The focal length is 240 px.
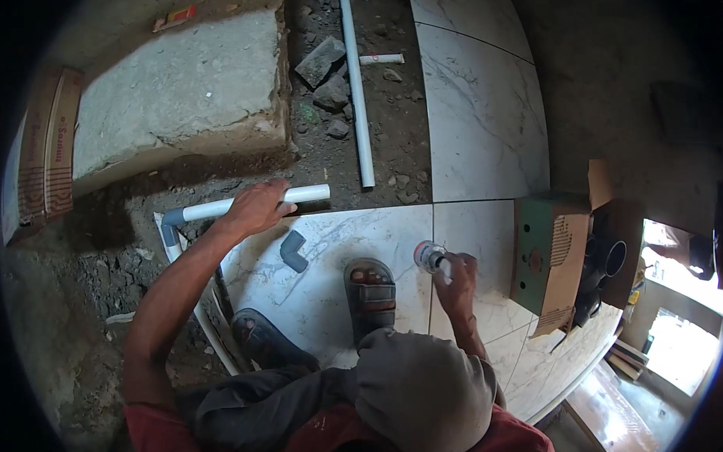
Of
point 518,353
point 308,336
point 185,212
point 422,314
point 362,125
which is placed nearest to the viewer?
point 185,212

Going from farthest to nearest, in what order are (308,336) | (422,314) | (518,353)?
(518,353) → (422,314) → (308,336)

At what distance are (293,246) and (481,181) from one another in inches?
19.44

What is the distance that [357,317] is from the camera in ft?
1.67

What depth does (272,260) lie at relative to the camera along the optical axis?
49.4 cm

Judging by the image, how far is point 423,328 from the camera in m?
0.61

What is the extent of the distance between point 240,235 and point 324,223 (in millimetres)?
217

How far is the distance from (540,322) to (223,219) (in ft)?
2.24

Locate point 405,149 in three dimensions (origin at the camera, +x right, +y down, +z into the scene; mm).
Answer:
(103, -181, 539)

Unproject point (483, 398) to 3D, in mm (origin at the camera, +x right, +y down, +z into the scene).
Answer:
(103, 147, 146)

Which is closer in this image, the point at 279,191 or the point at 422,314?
the point at 279,191

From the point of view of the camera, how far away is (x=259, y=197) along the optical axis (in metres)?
0.34

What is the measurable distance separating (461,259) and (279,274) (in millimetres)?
383

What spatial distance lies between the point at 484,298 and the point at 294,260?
569 millimetres

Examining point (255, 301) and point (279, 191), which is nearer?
point (279, 191)

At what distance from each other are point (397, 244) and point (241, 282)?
37.3 cm

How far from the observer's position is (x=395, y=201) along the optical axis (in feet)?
1.83

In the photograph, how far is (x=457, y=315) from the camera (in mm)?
402

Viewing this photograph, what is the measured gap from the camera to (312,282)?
52.1 centimetres

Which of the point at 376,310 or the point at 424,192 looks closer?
the point at 376,310

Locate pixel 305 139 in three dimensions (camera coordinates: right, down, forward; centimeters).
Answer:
(-13.1, -20.2, 52.4)

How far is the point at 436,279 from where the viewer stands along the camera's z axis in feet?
1.46

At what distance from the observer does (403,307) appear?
0.58 metres
